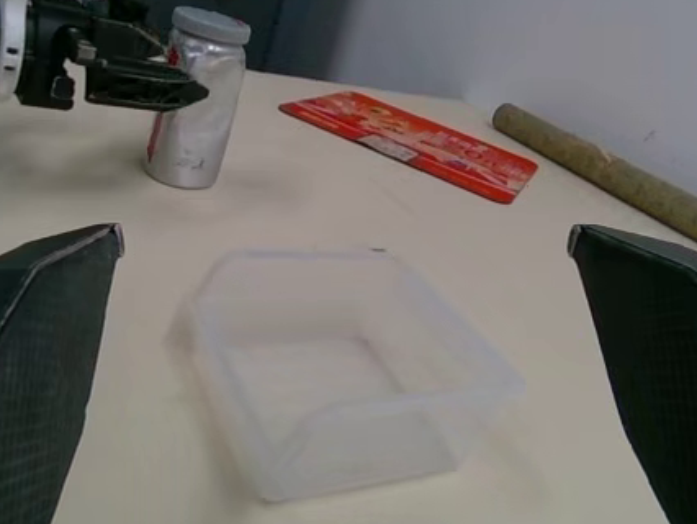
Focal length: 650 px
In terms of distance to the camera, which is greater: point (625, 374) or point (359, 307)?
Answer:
Point (359, 307), by depth.
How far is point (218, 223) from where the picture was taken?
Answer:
About 16.2 in.
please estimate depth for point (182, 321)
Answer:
It's 12.1 in away.
